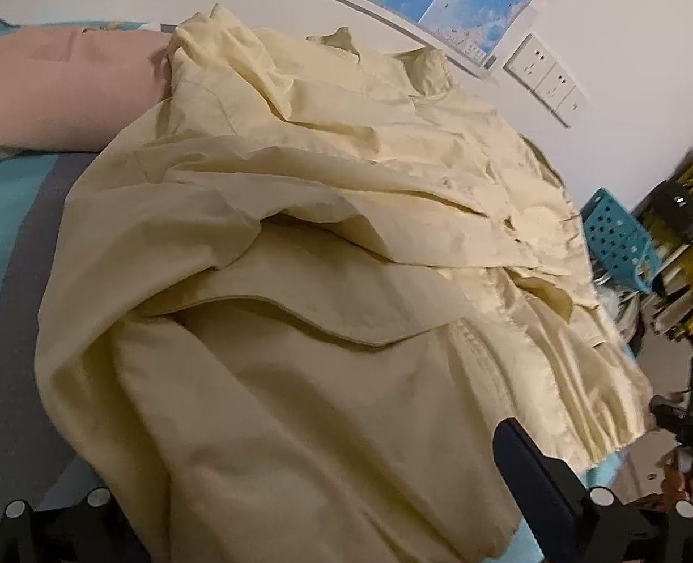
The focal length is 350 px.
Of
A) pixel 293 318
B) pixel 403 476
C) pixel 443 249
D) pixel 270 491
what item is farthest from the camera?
pixel 443 249

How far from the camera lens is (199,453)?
74 millimetres

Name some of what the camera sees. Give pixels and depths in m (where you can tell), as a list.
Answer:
- pink pillow (26,95)
- blue perforated basket (616,236): 0.744 m
- cream jacket (326,299): 0.133 m

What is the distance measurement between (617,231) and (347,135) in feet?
2.93

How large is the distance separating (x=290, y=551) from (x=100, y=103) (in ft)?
0.74

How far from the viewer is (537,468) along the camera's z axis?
76 mm

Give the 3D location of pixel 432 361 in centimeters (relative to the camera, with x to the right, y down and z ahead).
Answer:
(3.7, 3.4, 14.4)

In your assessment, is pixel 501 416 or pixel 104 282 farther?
pixel 501 416

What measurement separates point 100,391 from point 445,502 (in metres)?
0.11

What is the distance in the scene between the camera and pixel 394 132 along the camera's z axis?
244 millimetres

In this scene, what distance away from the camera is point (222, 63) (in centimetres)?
19.0

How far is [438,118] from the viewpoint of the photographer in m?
0.36

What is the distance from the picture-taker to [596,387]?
0.21m

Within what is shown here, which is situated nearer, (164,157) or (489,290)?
(164,157)

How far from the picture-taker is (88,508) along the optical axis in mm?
56

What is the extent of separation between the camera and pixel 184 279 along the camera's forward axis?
10.3cm

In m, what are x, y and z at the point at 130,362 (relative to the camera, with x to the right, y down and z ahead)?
(-0.061, 0.021, 0.082)

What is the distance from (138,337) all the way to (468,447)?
0.404 feet
